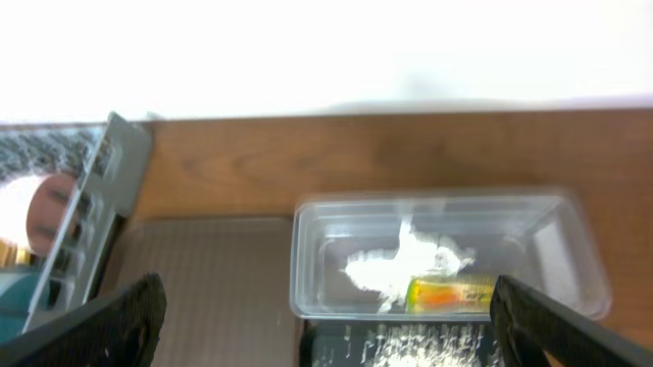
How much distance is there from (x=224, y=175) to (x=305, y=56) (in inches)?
9.37

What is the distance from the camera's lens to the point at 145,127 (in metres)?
0.630

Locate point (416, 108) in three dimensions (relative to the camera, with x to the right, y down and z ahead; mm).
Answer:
(157, -124, 558)

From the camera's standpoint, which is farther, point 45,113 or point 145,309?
point 45,113

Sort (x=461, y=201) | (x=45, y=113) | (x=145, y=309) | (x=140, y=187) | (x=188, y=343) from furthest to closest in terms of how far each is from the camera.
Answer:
(x=45, y=113), (x=140, y=187), (x=188, y=343), (x=461, y=201), (x=145, y=309)

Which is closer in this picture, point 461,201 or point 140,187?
point 461,201

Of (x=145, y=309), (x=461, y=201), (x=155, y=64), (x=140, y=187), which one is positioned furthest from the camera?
(x=140, y=187)

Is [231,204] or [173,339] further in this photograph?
[231,204]

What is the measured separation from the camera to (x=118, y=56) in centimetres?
48.4

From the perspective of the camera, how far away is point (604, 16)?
15.71 inches

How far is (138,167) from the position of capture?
569 mm

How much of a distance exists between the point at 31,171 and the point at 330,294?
54.1 cm

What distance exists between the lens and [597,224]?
17.94 inches

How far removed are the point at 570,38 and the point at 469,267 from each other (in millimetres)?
327

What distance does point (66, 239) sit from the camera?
1.428 feet

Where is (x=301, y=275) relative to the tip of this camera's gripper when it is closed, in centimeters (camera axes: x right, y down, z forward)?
(-2.5, 7.2, 28.1)

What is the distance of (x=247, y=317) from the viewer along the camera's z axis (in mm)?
448

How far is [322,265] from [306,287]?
0.083m

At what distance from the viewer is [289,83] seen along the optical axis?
20.42 inches

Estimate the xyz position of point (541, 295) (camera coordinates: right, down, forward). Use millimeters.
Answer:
(52, 27, 78)

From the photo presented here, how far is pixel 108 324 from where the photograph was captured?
0.236ft

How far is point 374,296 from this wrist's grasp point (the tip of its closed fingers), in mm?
367

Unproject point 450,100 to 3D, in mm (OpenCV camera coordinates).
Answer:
(207, -133, 537)

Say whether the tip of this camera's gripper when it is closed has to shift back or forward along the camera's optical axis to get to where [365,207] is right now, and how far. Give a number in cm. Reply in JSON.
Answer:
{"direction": "forward", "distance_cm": 32.0}

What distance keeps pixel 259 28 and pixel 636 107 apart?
60.4 cm

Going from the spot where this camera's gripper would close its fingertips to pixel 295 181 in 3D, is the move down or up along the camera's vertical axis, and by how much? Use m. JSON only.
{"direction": "up", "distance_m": 0.035}

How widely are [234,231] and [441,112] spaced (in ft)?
1.305
